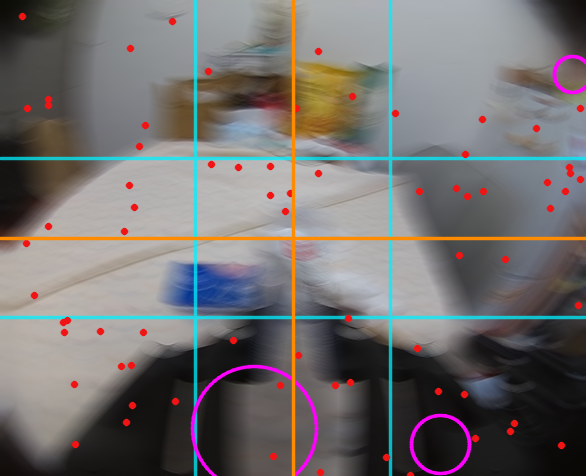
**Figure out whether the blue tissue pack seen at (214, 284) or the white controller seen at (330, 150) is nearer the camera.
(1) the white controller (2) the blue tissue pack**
2

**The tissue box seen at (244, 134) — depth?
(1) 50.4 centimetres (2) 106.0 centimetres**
1

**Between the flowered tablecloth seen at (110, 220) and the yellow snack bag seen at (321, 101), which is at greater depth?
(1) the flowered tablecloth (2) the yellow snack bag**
2

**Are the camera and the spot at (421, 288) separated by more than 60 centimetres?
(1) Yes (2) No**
2

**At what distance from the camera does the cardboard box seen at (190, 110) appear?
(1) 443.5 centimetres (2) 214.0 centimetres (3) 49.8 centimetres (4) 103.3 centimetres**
3

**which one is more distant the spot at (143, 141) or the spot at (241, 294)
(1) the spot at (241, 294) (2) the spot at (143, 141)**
2

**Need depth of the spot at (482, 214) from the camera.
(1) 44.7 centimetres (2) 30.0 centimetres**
1

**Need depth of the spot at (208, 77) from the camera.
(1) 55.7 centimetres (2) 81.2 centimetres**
2

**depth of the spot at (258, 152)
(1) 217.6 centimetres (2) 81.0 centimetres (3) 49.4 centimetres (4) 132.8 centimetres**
3

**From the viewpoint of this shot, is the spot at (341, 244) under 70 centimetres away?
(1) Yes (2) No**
1

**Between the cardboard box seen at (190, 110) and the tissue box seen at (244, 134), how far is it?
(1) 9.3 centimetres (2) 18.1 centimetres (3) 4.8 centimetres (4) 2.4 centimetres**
2

